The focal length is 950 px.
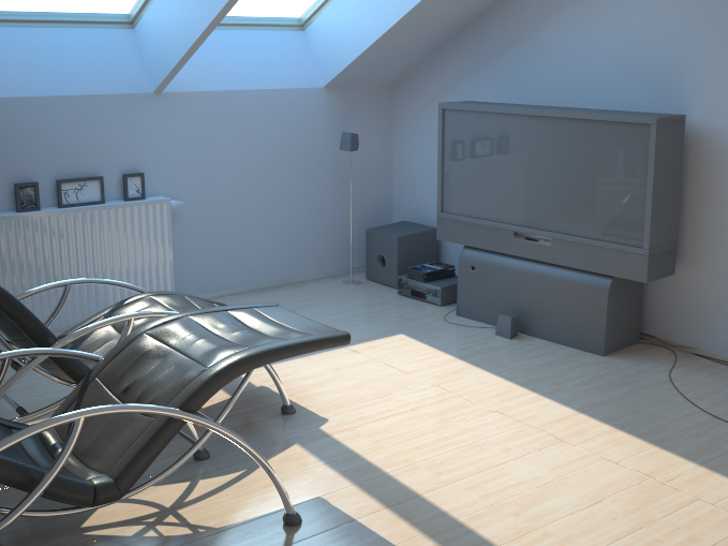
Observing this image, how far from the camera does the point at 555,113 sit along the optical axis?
18.8 feet

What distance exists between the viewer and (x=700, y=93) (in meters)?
5.42

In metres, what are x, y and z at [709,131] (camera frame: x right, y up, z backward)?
(2.00, 0.82, -5.41)

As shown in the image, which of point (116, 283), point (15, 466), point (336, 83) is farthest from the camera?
point (336, 83)

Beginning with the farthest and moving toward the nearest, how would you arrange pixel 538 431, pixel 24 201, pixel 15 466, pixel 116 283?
pixel 24 201, pixel 116 283, pixel 538 431, pixel 15 466

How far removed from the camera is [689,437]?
4.53 metres

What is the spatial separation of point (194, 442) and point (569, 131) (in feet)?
10.5

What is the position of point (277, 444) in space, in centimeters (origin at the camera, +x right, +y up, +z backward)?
(-41, -80, -450)

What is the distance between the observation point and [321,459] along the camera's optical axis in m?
4.34

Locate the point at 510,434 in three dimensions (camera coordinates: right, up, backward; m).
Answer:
(0.71, -0.78, -4.58)

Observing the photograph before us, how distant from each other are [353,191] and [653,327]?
2.74 meters

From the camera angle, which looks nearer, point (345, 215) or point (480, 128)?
point (480, 128)

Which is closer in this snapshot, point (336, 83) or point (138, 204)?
point (138, 204)

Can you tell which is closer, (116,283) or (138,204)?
(116,283)

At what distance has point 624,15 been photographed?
18.9ft

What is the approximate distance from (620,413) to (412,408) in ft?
3.49

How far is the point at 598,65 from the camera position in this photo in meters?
5.98

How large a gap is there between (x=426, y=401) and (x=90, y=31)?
341 cm

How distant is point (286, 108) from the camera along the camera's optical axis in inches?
280

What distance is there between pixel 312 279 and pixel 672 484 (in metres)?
3.99

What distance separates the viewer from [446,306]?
680cm

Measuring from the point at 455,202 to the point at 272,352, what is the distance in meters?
3.12

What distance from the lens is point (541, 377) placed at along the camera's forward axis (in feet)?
17.6
